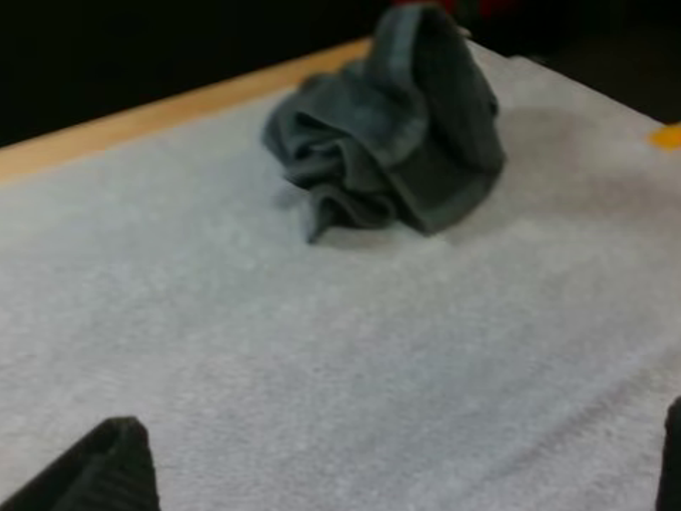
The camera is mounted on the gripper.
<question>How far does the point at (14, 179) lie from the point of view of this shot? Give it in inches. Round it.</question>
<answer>The point at (14, 179) sits about 26 in away.</answer>
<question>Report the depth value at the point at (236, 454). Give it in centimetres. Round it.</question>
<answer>47 cm or so.</answer>
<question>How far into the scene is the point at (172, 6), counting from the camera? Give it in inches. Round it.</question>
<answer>Its depth is about 53 in.</answer>
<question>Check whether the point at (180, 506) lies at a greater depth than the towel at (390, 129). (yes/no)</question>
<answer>No</answer>
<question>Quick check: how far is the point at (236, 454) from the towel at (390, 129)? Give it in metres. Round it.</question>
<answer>Straight line: 0.26 m.</answer>
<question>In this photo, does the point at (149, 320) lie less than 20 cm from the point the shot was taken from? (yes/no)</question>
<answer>No</answer>
